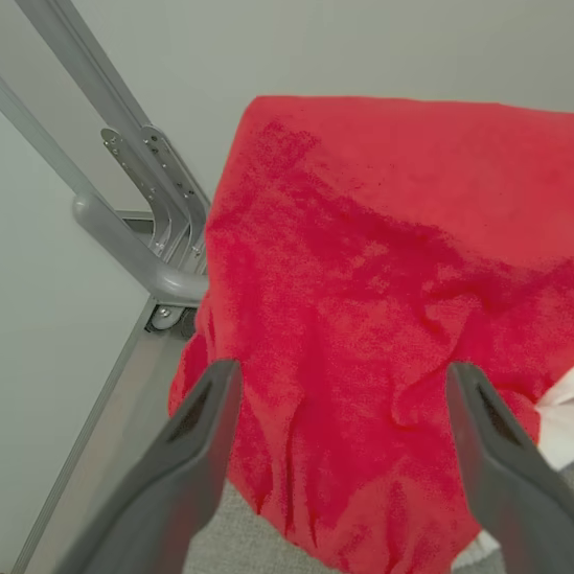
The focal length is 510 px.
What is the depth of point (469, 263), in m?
0.165
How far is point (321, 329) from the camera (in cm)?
18.1
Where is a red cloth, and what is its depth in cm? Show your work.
Pixel: (428, 225)
Opposite edges: (354, 573), (458, 102)
Size in the image = √((458 - 354)² + (573 - 102)²) = 482 px
True size ≈ 16.5 cm
Distance from the camera = focal length × true size / size in the image = 510 × 16.5 / 482 = 17.5 cm
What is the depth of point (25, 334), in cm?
55.7
